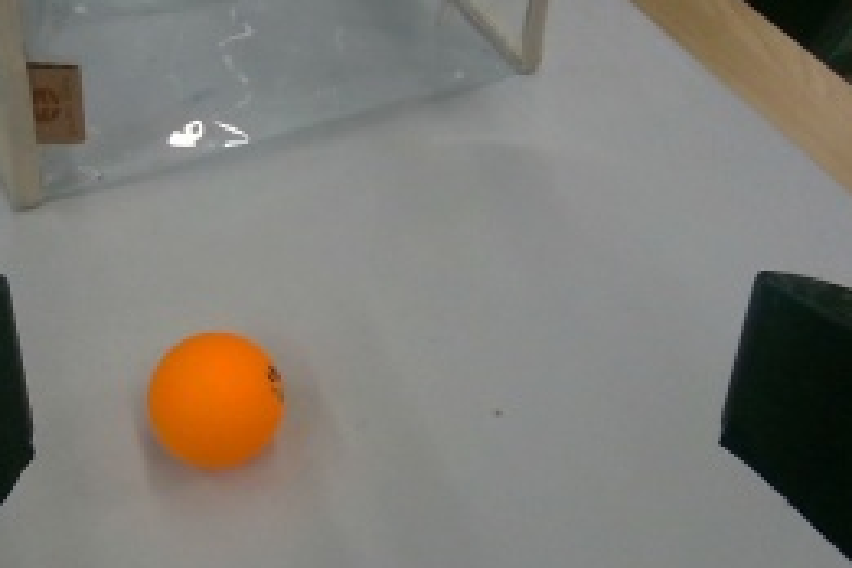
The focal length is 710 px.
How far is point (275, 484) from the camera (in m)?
0.217
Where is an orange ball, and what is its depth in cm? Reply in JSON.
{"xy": [217, 386], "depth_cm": 19.5}
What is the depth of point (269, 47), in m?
0.350
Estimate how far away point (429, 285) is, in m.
0.266
